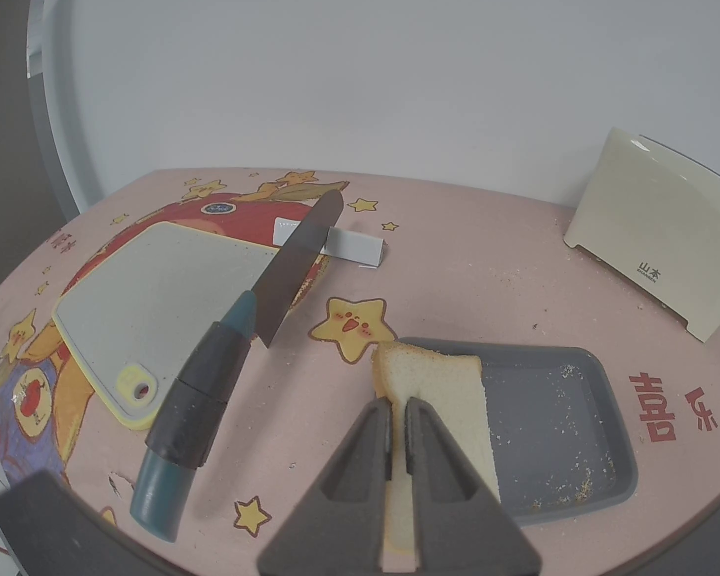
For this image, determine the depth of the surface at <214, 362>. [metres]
The depth is 0.105 metres.

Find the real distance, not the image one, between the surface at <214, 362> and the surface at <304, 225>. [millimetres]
The distance is about 108 millimetres.

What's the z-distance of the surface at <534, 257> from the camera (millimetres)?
The depth is 245 millimetres.

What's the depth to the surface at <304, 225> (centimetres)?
Around 17.8 centimetres.

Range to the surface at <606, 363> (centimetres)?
Close to 14.3 centimetres.

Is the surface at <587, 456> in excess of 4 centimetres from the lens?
Yes

